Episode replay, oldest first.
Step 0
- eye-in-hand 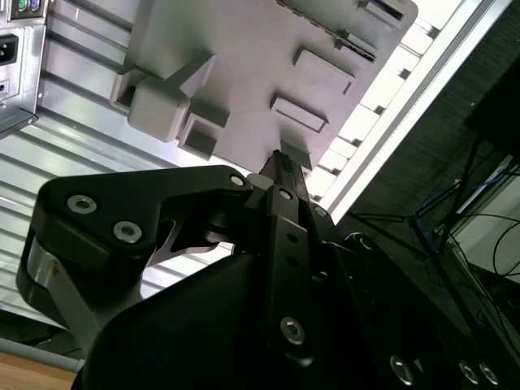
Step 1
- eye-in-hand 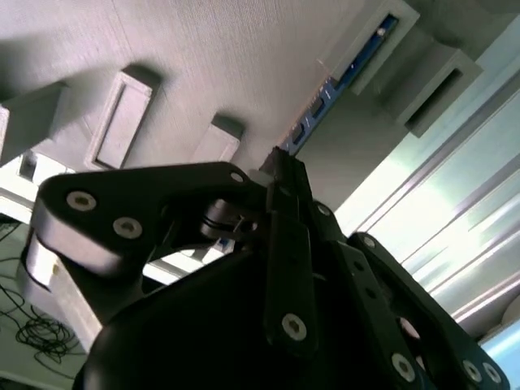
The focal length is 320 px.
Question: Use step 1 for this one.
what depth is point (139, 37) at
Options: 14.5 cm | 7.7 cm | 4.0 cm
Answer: 14.5 cm

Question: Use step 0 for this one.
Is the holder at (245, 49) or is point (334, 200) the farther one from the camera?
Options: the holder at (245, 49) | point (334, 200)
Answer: point (334, 200)

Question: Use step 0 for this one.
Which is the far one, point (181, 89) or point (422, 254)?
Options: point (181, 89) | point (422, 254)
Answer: point (422, 254)

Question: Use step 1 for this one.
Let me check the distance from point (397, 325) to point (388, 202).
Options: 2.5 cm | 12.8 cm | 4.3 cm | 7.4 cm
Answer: 12.8 cm

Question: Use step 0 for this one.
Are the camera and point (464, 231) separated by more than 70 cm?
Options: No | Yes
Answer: Yes

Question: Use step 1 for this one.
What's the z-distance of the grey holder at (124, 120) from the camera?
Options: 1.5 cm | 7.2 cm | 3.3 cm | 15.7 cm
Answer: 15.7 cm

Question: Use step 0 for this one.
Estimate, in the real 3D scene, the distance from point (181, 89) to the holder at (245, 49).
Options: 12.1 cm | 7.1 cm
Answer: 12.1 cm

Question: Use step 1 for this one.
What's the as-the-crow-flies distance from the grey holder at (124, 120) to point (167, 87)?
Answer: 2.7 cm.

